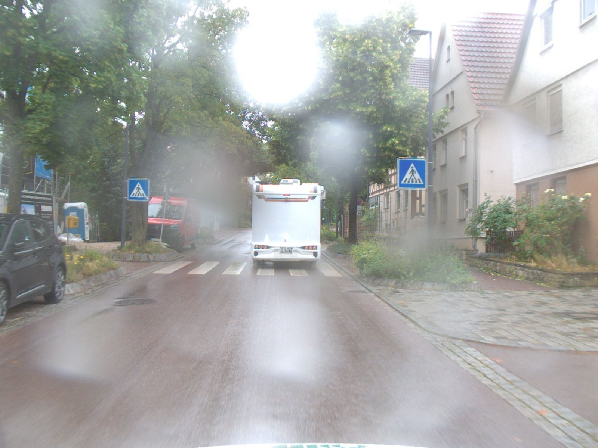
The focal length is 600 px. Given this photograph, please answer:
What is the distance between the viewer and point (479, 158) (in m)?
24.7

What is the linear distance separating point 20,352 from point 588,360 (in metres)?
6.62

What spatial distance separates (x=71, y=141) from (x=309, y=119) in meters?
14.9

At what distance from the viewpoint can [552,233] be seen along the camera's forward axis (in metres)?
15.8

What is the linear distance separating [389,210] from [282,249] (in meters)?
21.0

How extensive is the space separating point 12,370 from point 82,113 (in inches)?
266

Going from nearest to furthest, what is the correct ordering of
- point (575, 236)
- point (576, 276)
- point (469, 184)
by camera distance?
point (576, 276) < point (575, 236) < point (469, 184)

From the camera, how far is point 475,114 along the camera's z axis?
25.2 m

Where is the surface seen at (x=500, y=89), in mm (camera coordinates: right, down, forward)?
(8300, -5271, 24984)

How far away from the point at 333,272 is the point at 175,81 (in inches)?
360

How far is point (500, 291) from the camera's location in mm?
14065

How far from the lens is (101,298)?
38.0 ft

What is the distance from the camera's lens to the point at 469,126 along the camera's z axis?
1016 inches

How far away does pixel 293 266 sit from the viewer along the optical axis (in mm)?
19885

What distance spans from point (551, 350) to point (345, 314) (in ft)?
11.6

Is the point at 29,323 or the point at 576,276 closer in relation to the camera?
the point at 29,323

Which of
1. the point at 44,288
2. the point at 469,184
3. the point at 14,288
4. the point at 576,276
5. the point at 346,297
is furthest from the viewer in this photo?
the point at 469,184

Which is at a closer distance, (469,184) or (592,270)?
(592,270)

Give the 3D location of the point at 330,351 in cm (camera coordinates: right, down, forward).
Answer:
(38, 148, 732)

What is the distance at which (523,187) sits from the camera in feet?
68.7

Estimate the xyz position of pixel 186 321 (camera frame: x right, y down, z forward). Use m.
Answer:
(-1.75, 1.45, 9.40)

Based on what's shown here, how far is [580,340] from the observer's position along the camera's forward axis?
8133mm

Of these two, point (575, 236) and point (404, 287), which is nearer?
point (404, 287)
